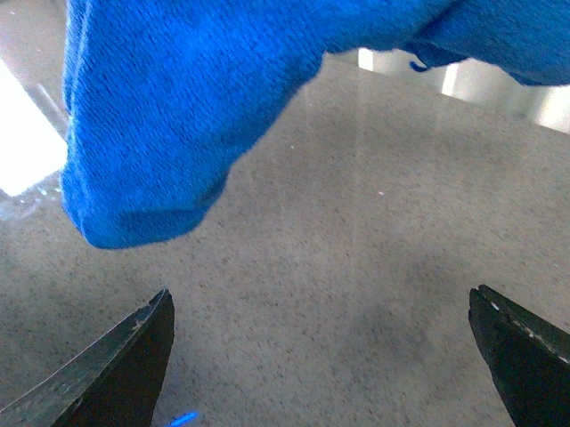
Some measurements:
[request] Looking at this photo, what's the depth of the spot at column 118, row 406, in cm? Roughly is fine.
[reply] 7 cm
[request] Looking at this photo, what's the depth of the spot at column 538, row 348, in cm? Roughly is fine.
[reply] 7 cm
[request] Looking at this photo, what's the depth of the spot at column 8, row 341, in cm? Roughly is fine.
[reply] 34 cm
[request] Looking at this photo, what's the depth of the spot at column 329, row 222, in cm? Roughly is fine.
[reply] 40 cm
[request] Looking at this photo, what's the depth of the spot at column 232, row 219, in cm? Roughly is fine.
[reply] 42 cm
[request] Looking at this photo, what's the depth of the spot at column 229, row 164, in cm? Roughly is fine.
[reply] 13 cm
